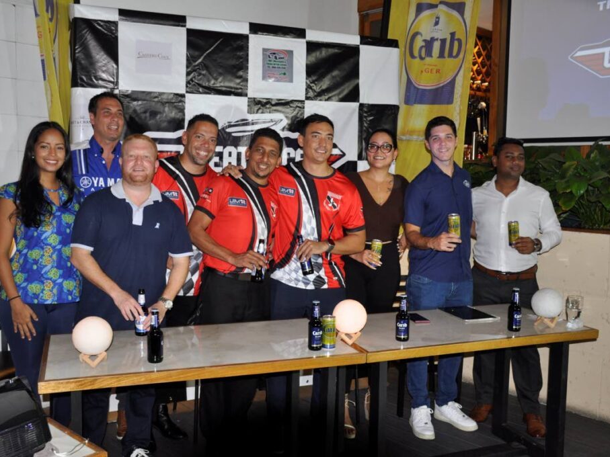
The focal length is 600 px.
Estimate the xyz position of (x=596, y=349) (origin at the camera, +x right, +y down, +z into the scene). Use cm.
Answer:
(189, 78, 394)

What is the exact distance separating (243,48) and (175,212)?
145 cm

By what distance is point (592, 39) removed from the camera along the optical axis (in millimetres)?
4924

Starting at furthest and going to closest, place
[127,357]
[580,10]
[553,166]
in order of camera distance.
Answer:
[580,10] → [553,166] → [127,357]

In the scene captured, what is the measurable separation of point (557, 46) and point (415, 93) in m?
1.58

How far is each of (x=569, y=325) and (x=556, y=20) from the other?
10.6 feet

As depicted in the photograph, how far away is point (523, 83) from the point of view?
545 centimetres

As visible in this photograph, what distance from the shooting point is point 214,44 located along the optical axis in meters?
3.67

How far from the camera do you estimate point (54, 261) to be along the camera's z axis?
2737 millimetres

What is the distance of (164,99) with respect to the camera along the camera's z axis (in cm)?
358

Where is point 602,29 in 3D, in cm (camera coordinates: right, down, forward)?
(237, -159, 484)

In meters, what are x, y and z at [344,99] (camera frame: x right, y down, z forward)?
(0.27, -0.88, 4.07)

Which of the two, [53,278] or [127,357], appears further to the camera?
[53,278]

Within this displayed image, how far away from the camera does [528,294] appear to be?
372 cm

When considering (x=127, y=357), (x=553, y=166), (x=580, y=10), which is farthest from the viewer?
(x=580, y=10)

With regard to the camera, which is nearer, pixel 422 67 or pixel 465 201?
pixel 465 201

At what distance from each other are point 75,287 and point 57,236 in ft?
0.82

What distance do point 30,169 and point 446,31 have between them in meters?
3.15

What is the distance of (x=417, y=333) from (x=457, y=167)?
1.22 metres

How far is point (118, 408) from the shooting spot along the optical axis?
3506 millimetres

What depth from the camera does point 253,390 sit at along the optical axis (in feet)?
10.6

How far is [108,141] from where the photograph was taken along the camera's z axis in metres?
3.25
